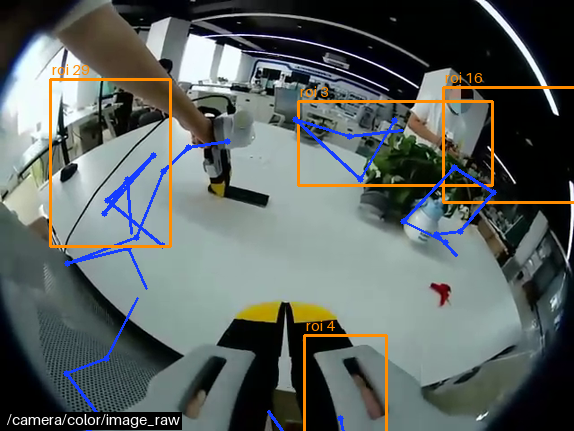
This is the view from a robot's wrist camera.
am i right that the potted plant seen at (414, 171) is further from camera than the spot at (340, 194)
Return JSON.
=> {"value": false}
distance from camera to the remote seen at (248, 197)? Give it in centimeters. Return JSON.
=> {"value_cm": 44.5}
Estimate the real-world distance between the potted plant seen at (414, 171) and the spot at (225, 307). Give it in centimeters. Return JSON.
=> {"value_cm": 56.0}
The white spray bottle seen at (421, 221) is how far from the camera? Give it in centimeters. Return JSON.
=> {"value_cm": 44.4}
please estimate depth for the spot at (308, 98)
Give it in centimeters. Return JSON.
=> {"value_cm": 279.2}
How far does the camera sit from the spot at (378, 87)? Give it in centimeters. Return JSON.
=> {"value_cm": 407.6}
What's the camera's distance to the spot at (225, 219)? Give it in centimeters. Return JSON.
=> {"value_cm": 37.6}
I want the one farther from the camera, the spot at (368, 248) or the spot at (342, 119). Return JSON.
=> {"value": "spot at (342, 119)"}
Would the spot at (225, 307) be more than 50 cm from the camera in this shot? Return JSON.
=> {"value": false}
